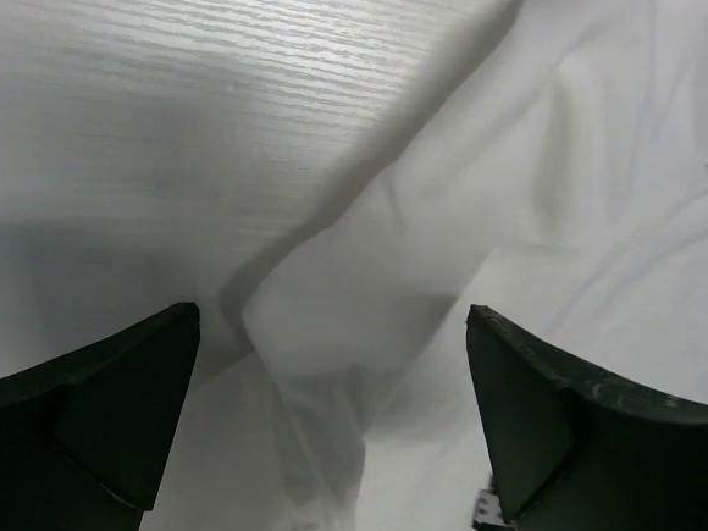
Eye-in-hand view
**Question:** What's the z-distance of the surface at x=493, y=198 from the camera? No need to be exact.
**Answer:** 0.16m

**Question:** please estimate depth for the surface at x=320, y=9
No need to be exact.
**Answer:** 0.13m

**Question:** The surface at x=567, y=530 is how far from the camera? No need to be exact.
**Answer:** 0.08m

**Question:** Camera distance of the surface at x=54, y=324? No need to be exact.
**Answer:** 0.14m

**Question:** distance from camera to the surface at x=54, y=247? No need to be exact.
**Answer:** 0.13m

